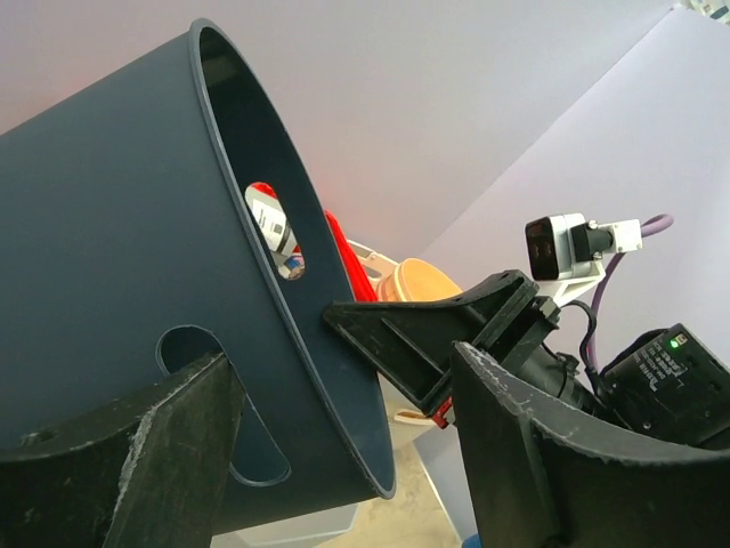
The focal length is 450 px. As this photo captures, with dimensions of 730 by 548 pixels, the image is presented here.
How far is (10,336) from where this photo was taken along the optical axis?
0.124 metres

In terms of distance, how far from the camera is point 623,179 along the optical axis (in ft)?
2.648

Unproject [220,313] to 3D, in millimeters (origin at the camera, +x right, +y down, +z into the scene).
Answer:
(-42, 10, 124)

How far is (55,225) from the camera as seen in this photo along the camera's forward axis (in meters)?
0.122

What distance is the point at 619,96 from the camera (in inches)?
33.04

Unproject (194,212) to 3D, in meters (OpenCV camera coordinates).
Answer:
(-0.048, -0.017, 0.119)

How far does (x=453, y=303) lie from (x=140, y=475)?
20.4 cm

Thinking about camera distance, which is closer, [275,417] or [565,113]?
[275,417]

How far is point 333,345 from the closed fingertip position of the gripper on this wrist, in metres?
0.123

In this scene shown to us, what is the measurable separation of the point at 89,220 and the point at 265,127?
5.43 inches

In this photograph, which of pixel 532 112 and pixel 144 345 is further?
pixel 532 112

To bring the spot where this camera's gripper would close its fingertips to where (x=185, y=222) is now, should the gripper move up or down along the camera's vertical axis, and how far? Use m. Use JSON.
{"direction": "up", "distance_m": 0.039}

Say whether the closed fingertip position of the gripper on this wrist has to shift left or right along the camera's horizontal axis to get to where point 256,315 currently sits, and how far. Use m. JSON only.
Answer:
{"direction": "left", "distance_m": 0.024}

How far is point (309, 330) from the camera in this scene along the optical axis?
0.269 m

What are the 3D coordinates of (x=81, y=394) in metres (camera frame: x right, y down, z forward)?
(-0.084, 0.034, 0.127)

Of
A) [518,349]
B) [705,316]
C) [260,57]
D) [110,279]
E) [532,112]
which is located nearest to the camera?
[110,279]

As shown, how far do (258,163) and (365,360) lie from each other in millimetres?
131

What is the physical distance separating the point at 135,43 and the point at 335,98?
0.277 metres

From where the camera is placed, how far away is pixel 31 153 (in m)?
0.126

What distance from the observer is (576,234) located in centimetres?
26.9

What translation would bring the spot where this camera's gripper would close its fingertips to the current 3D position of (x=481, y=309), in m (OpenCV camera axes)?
(0.072, -0.006, 0.111)

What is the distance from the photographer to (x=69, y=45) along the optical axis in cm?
48.1

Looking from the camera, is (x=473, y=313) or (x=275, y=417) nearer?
(x=275, y=417)

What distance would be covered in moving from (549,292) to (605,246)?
4.2cm

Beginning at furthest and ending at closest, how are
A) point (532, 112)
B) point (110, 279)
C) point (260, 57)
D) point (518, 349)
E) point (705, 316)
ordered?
point (532, 112) > point (705, 316) > point (260, 57) > point (518, 349) > point (110, 279)

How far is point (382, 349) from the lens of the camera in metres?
0.263

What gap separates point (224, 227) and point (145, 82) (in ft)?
0.161
